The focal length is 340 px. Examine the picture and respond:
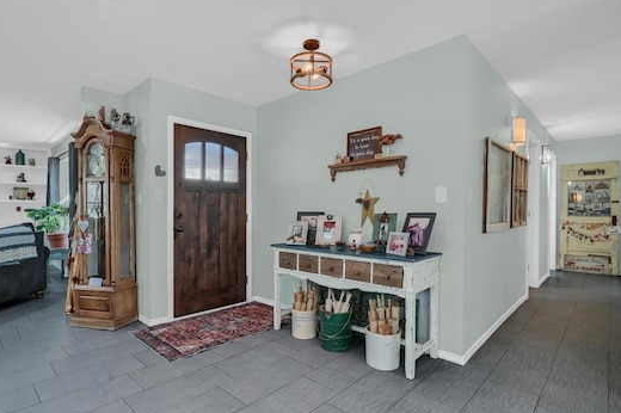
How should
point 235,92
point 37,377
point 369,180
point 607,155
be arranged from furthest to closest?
point 607,155, point 235,92, point 369,180, point 37,377

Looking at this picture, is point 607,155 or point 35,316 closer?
point 35,316

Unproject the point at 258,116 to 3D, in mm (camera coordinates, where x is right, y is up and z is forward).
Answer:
(-654, 1121, 4287)

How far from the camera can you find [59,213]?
575cm

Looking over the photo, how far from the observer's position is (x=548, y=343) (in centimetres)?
302

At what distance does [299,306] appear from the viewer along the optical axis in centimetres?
311

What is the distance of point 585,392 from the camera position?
2237mm

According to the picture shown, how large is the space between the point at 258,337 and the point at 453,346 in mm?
1625

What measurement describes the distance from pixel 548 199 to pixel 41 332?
715 centimetres

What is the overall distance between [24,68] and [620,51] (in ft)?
17.3

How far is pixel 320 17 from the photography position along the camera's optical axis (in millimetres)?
2347

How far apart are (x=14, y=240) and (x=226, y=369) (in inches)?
131

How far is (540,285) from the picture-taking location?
5187mm

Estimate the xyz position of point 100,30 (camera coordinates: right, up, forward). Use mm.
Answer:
(-1535, 1286, 2487)

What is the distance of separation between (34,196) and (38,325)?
5104mm

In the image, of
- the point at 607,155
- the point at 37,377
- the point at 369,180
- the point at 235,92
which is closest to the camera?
the point at 37,377

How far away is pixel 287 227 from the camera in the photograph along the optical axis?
12.8ft

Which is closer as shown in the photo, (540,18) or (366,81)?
(540,18)

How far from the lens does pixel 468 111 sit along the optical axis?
2.69 metres

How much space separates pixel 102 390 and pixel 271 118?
3092mm

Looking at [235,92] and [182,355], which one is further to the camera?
[235,92]

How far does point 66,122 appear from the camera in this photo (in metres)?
5.19

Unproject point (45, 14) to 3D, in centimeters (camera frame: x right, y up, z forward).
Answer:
(-179, 129, 228)
